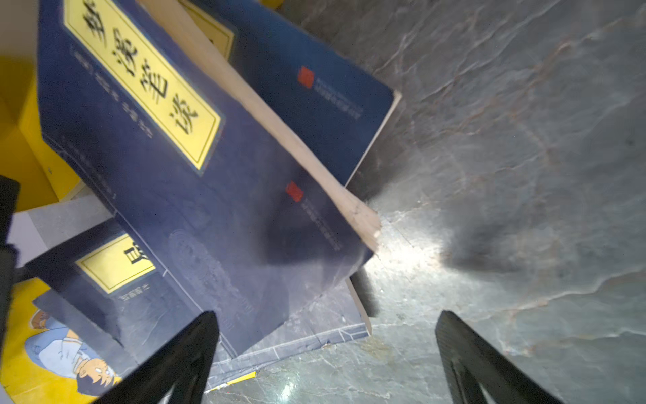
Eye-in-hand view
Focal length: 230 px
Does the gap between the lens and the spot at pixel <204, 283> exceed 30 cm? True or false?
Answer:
False
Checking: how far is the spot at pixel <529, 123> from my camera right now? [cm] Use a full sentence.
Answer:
The spot at pixel <529, 123> has a depth from the camera of 8.5 cm.
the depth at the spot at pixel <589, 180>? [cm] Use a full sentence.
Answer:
Seen from the camera, the spot at pixel <589, 180> lies at a depth of 8.2 cm.
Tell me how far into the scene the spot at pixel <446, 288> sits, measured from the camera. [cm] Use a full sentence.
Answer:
From the lens, the spot at pixel <446, 288> is about 11.8 cm away.
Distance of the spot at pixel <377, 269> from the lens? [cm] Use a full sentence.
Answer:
The camera is separated from the spot at pixel <377, 269> by 13.3 cm.
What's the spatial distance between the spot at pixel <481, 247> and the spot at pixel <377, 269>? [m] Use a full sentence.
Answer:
A string stretched from the spot at pixel <481, 247> to the spot at pixel <377, 269> would measure 0.054 m.
